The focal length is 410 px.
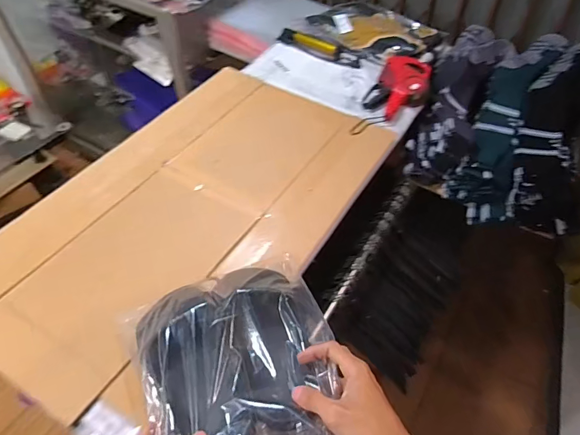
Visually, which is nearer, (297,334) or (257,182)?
(297,334)

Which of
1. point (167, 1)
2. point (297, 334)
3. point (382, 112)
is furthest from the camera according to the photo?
point (167, 1)

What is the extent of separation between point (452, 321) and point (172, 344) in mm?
1423

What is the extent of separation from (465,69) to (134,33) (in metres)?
1.182

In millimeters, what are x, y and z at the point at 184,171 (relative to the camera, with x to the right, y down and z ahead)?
(-212, -95, 869)

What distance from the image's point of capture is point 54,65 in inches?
77.87

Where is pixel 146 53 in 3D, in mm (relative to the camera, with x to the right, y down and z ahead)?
(-449, -525, 1361)

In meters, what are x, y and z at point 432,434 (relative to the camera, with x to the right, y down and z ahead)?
(0.495, 0.745, 1.366)

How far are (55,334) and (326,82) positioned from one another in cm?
80.0

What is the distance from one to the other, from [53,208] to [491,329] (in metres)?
1.504

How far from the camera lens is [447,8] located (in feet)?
5.872

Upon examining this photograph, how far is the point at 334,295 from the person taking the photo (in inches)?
32.91

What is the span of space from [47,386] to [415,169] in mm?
818

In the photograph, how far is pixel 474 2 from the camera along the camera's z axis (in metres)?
1.703

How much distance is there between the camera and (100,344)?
65.0cm

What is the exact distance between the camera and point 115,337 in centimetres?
65.7

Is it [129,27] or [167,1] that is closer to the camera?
[167,1]

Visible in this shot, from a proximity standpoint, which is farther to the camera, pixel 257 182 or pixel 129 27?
pixel 129 27

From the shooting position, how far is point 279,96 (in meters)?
0.990

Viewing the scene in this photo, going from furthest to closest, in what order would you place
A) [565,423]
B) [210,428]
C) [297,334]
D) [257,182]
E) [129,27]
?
[129,27], [565,423], [257,182], [297,334], [210,428]

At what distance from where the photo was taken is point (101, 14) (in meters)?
1.520

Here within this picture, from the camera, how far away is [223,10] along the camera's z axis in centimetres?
135.7

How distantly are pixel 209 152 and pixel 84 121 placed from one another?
1.534 metres
